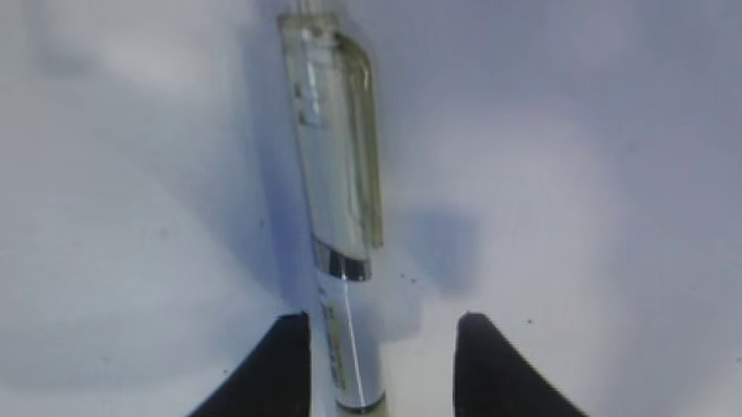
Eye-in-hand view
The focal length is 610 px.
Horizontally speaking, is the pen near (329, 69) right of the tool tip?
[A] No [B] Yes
A
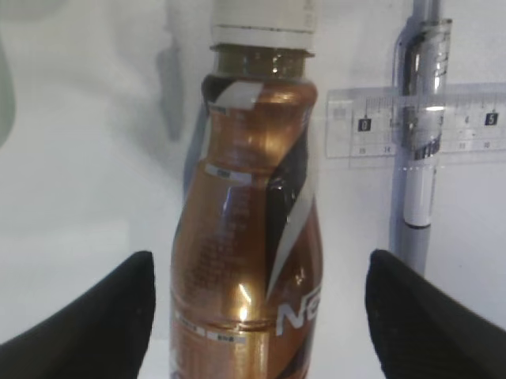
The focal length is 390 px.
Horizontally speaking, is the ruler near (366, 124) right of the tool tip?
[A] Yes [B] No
A
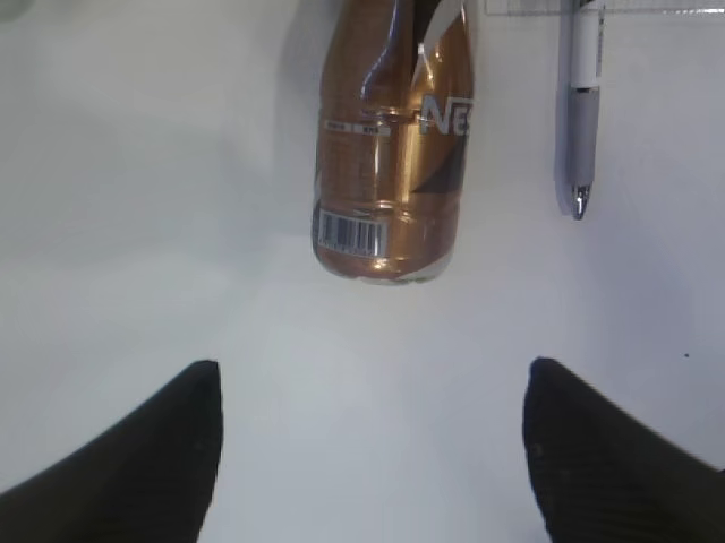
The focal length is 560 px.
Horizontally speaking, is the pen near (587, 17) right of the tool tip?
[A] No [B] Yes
B
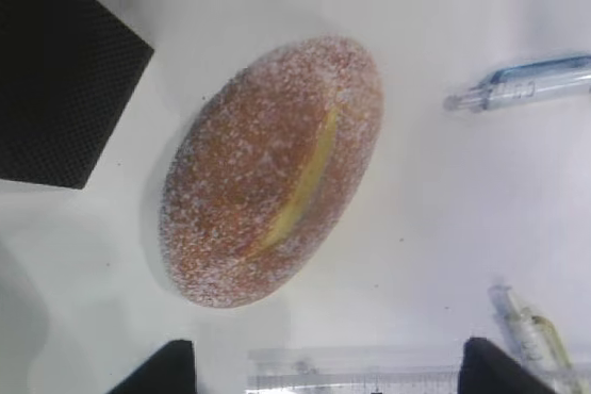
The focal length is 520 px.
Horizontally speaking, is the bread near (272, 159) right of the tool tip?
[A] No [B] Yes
A
